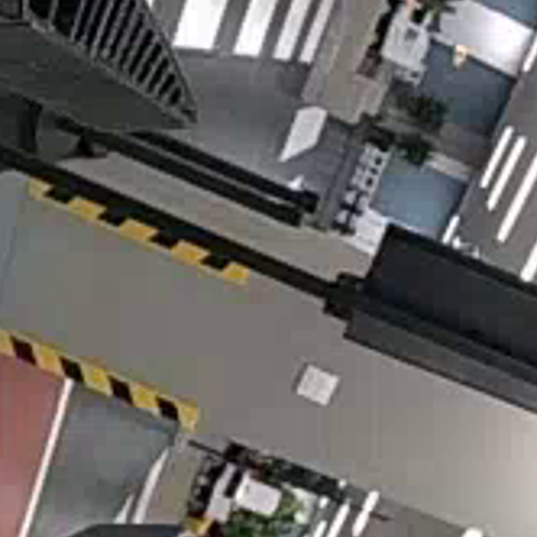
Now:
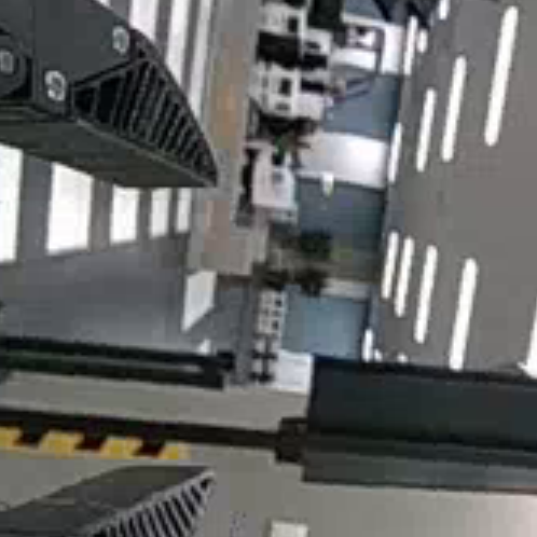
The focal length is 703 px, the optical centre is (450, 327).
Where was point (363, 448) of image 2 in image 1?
[409, 325]
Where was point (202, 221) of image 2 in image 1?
[326, 58]
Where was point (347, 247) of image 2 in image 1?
[460, 126]
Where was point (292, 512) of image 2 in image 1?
[328, 362]
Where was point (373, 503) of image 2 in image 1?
[405, 379]
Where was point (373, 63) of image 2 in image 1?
out of view
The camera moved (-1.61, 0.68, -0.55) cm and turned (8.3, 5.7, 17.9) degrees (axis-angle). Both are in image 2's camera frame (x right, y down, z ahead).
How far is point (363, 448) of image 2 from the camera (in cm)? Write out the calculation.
In image 1: (409, 325)
Lens distortion: small
Corrected for the turn = (409, 325) rotated by (-8.3, -5.7, -17.9) degrees = (356, 451)
Parallax in x = 356 − 363 = -7 px, too small to triangulate
Depth ≈ 172.1 cm
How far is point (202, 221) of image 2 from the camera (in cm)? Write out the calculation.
In image 1: (326, 58)
Lens distortion: small
Corrected for the turn = (326, 58) rotated by (-8.3, -5.7, -17.9) degrees = (199, 223)
Parallax in x = 199 − 202 = -3 px, too small to triangulate
Depth ≈ 661.6 cm
